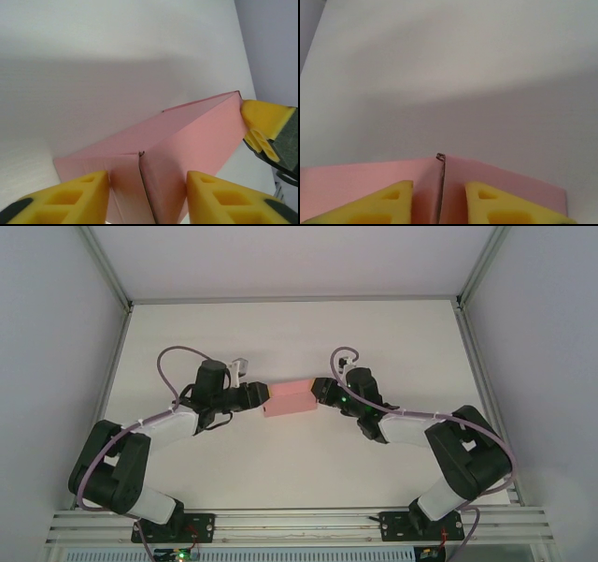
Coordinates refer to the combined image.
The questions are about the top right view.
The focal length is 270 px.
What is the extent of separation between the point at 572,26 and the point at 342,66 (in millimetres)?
383

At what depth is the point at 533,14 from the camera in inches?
8.08

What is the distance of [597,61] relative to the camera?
16.3cm

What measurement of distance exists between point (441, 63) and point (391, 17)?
0.162 meters

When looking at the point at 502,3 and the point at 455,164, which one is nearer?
the point at 455,164

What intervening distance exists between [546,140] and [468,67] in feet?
0.321

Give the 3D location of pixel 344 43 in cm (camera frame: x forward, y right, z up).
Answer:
(48.0, -19.3, 12.7)

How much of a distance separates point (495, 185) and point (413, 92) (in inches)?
7.72

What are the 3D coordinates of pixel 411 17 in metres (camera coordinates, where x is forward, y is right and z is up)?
(0.337, -0.049, 0.122)

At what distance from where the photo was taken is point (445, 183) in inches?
3.34

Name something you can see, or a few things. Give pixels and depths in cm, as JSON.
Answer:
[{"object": "pink card", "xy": [353, 178], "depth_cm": 12.6}]

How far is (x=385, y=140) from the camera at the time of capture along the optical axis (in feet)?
0.966

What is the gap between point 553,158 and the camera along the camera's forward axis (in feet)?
0.546

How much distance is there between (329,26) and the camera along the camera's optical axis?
587mm

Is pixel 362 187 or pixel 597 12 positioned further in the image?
pixel 597 12

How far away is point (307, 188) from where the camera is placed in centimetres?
15.7

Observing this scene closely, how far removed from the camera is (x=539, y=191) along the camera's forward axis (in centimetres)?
13.0

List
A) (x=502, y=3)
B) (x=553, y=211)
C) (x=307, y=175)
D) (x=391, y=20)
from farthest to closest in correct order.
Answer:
(x=391, y=20) > (x=502, y=3) > (x=307, y=175) > (x=553, y=211)
